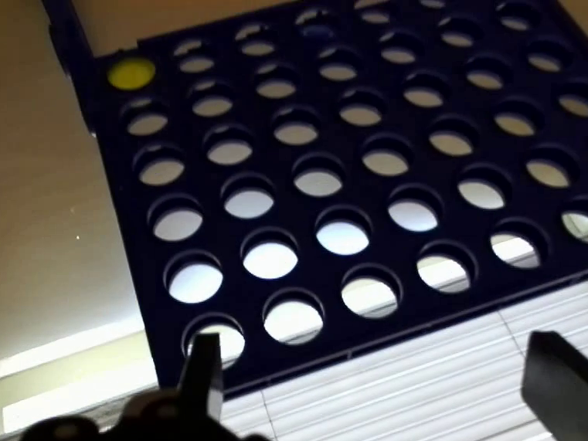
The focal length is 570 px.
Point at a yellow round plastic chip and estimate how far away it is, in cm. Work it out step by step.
Pixel: (132, 73)
Opposite edges: (107, 74), (154, 74)
Apparent size = 154 - 107 = 47 px
Actual size: about 2.6 cm
Depth = focal length * actual size / apparent size = 570 * 2.6 / 47 = 31.5 cm
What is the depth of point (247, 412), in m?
0.701
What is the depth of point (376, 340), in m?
0.229
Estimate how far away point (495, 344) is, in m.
0.714
